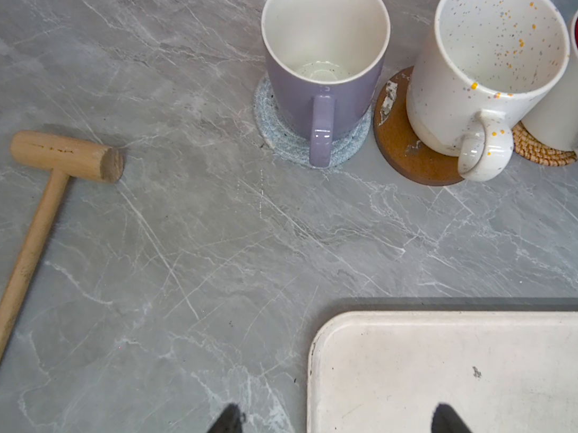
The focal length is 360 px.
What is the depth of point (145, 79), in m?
0.323
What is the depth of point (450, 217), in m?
0.307
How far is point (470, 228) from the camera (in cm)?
30.6
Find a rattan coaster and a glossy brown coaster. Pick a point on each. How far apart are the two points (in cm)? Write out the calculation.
Rattan coaster: at (551, 157), depth ≈ 32.3 cm
Glossy brown coaster: at (423, 166), depth ≈ 30.6 cm
Difference across the image ≈ 12.0 cm
Depth difference = 32.3 − 30.6 = 1.7 cm
Total distance = √(difference across the image² + depth difference²) = √(12.0² + 1.7²) = 12.1 cm
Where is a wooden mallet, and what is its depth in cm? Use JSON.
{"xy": [73, 157], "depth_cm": 27.1}
